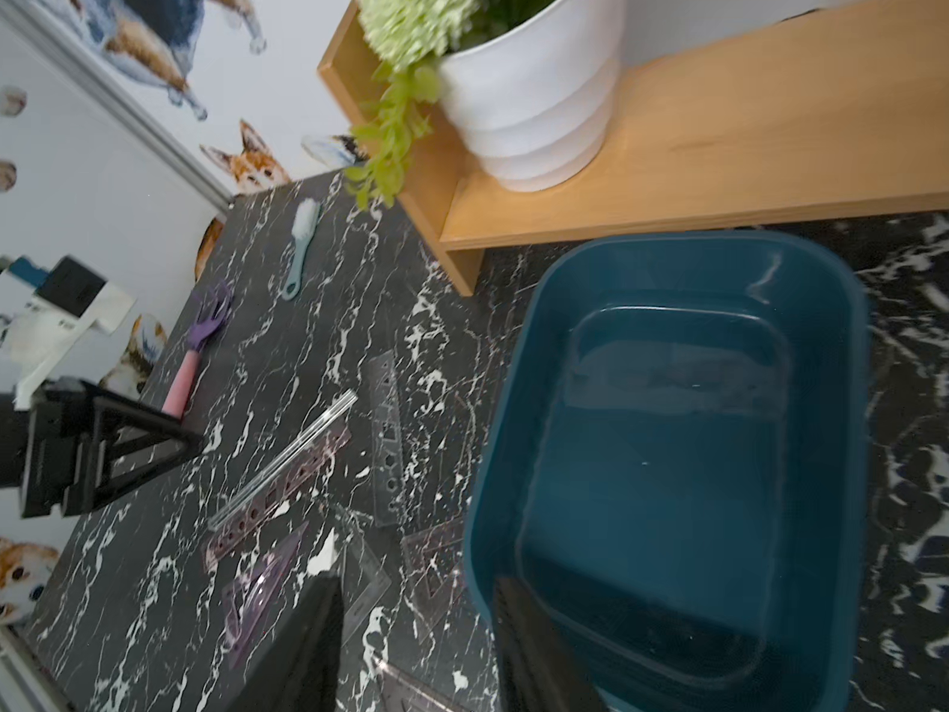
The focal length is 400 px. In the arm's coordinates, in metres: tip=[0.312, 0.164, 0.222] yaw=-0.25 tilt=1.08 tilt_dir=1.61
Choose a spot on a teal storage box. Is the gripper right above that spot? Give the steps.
Teal storage box: pixel (670, 275)
Spot straight below the gripper: (578, 615)
Offset right in the picture ≈ 0.103 m
Offset up in the picture ≈ 0.189 m
Picture right, in the arm's axes = (cos(yaw), sin(yaw)) = (cos(-0.25), sin(-0.25)) = (0.969, -0.247)
Picture up, in the arm's axes = (-sin(yaw), cos(yaw)) = (0.247, 0.969)
Move = offset right × picture right + offset up × picture up = 0.103 × (0.969, -0.247) + 0.189 × (0.247, 0.969) = (0.146, 0.158) m
New position = tip + move = (0.312, 0.164) + (0.146, 0.158) = (0.458, 0.322) m
Distance to move = √(0.146² + 0.158²) = 0.215 m
Lined up (within 0.02 m)? 0.215 ≥ 0.02, so no
